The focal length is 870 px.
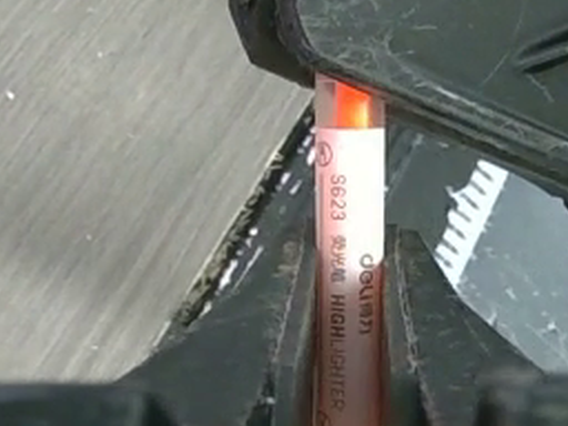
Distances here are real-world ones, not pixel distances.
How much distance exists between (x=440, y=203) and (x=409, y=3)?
42.0cm

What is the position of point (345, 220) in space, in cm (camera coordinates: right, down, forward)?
(0.9, 0.1, 12.4)

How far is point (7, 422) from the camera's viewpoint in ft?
0.117

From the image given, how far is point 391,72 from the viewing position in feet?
0.375

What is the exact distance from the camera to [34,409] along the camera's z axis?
0.118ft

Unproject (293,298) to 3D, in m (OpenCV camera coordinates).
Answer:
(0.001, 0.010, 0.109)

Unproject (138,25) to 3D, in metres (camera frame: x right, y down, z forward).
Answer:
(-0.076, -0.099, 0.459)

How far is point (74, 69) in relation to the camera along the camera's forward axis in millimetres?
442

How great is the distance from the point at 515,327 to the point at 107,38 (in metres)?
0.299

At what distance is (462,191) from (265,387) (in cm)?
46.8

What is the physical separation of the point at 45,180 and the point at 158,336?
0.310ft

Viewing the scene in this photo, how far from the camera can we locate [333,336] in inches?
5.00

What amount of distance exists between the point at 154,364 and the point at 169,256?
0.367 metres

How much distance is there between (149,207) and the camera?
0.451 meters

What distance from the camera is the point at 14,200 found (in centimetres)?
42.3

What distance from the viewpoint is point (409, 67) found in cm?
11.5

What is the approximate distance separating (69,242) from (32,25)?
0.358 ft

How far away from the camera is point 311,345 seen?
0.122 metres
